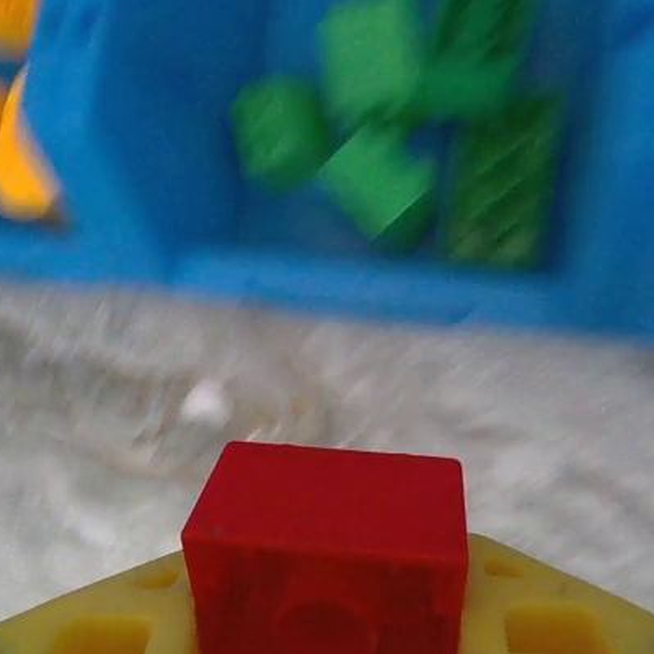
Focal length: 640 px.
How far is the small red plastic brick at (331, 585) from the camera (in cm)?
7.1
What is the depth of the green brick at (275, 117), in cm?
24.3
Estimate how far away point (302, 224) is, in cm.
26.8
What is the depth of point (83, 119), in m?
0.171
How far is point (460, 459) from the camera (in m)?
0.246
